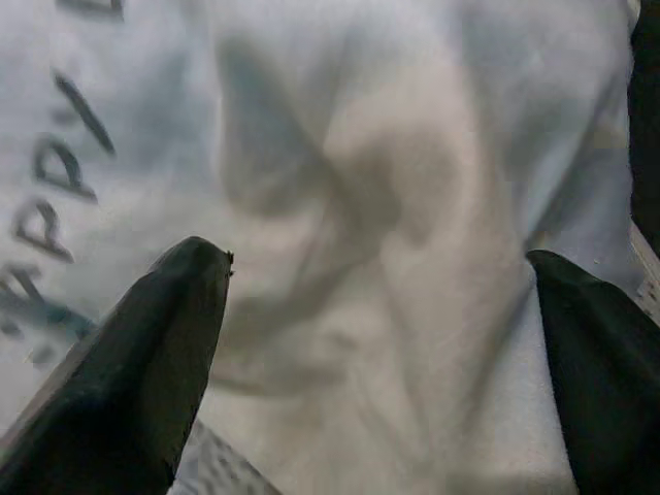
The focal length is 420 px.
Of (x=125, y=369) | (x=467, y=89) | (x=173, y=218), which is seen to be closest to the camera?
(x=125, y=369)

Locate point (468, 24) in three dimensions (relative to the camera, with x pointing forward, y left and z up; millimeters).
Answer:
(80, -26, 42)

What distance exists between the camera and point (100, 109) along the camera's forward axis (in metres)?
0.123

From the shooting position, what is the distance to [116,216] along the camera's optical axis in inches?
5.30

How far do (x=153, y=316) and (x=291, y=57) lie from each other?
0.185 ft

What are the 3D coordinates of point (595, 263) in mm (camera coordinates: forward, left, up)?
(118, -74, -5)

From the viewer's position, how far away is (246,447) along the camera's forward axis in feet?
0.521

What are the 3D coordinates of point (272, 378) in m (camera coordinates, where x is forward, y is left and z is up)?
(0.146, 0.020, -0.047)

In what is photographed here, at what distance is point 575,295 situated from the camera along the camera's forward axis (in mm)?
74

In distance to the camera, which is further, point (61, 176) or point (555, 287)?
point (61, 176)

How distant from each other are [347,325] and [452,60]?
0.079 meters

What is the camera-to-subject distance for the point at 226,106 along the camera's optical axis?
0.105 meters

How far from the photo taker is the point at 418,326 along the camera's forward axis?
8.6 cm

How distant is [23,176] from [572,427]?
166 mm

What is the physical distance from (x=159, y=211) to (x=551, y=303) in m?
0.107

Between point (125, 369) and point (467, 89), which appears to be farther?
point (467, 89)

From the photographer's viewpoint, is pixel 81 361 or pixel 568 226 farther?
pixel 568 226

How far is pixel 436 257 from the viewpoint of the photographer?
0.081m

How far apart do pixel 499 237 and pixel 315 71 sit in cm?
4.9

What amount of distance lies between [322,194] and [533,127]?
0.168 feet

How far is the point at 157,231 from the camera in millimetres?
130

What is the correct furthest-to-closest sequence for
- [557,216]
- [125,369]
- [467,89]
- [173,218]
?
1. [173,218]
2. [557,216]
3. [467,89]
4. [125,369]

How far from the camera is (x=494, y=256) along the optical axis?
78 millimetres
